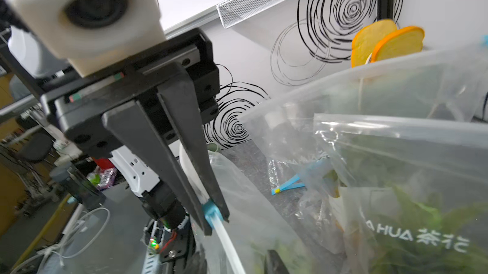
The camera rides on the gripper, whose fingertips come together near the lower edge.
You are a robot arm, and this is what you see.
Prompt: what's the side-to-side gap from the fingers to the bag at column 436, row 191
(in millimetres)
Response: 134 mm to the right.

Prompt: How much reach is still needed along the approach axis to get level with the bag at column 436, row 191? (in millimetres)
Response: Approximately 47 mm.

